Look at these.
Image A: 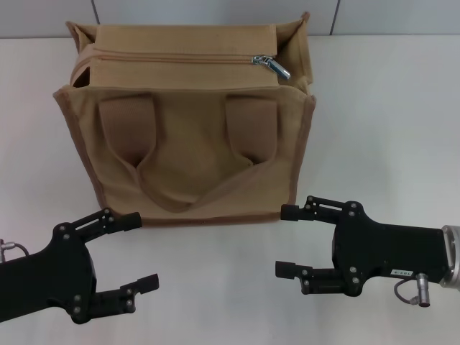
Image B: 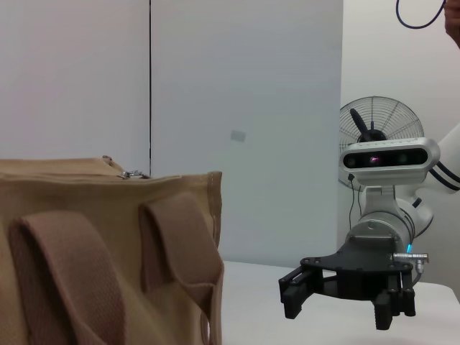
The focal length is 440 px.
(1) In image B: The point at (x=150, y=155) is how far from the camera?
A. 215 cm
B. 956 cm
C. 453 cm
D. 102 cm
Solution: D. 102 cm
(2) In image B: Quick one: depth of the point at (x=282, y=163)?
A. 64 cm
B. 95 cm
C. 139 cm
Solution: B. 95 cm
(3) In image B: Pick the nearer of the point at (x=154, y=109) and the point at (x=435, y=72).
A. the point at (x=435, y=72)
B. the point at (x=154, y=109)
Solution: B. the point at (x=154, y=109)
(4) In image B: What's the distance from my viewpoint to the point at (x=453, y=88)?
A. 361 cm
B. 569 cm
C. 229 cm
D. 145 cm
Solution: C. 229 cm
